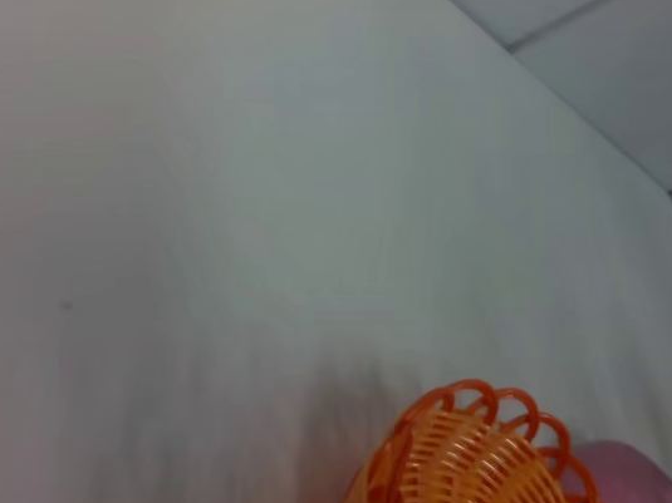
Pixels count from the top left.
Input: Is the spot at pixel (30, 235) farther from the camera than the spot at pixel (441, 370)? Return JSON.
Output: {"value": false}
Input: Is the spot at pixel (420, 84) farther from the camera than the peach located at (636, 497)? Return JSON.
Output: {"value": true}
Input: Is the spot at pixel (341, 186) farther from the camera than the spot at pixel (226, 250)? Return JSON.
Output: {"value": true}
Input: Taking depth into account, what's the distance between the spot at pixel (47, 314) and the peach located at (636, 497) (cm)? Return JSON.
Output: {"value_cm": 25.9}
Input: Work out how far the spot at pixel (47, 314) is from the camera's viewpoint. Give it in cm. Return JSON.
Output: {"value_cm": 17.7}
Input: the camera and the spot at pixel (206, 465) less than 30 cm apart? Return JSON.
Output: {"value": true}
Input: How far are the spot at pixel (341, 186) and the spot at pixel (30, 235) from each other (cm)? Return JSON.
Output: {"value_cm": 14.2}
